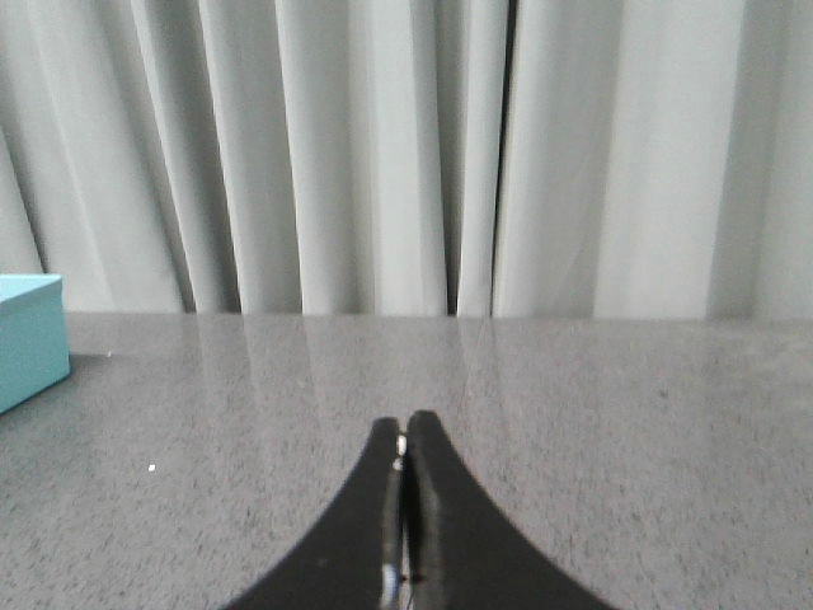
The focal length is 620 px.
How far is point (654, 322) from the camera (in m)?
0.70
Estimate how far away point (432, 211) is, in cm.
72.0
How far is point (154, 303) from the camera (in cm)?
84.3
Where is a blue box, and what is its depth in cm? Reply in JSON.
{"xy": [34, 362], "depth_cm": 59.8}
